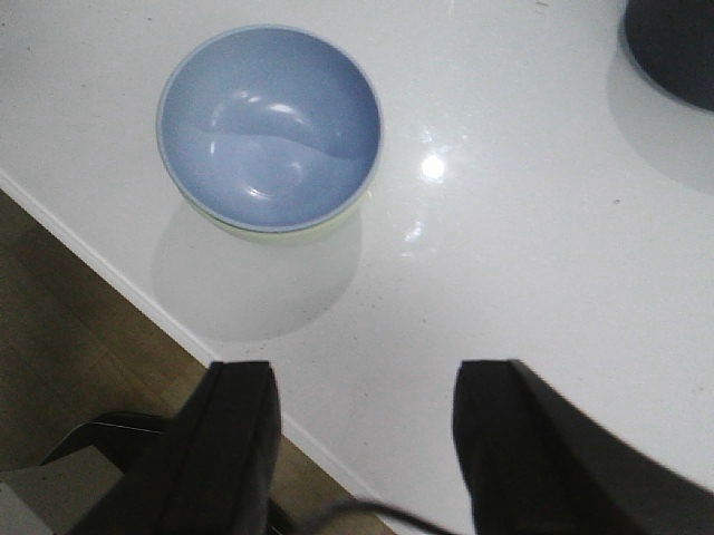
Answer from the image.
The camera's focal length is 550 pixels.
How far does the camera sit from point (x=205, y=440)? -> Roughly 8.6 centimetres from the viewpoint.
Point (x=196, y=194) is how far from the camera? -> Its depth is about 33.6 centimetres.
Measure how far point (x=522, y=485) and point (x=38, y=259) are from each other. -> Around 140.8 centimetres.
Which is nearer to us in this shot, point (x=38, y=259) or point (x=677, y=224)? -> Should be point (x=677, y=224).
